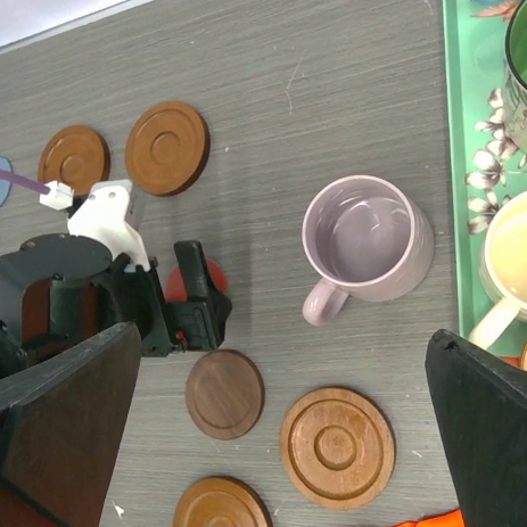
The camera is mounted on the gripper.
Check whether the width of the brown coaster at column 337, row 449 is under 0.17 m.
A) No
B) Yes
B) Yes
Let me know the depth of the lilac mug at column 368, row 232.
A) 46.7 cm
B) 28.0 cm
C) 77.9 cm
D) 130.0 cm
A) 46.7 cm
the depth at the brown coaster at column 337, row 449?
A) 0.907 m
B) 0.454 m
B) 0.454 m
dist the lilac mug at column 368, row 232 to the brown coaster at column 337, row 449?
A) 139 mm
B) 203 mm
B) 203 mm
